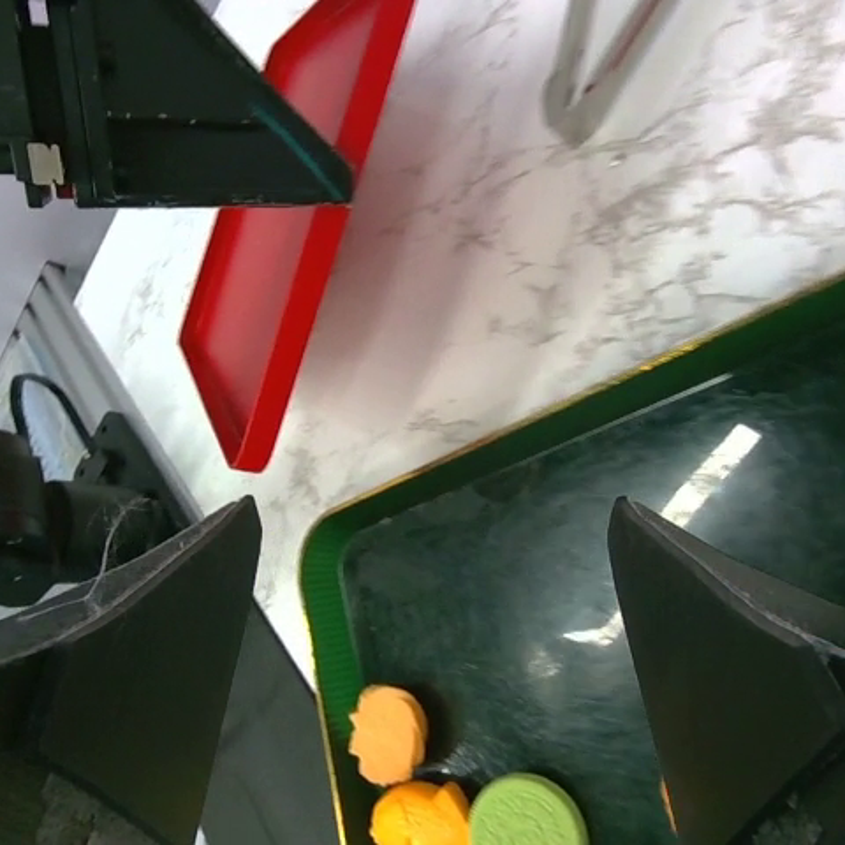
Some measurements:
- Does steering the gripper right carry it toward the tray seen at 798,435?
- Yes.
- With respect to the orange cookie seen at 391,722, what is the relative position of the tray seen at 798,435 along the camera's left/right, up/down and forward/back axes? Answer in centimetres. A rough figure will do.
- Right 15 centimeters; up 13 centimeters; back 6 centimeters.
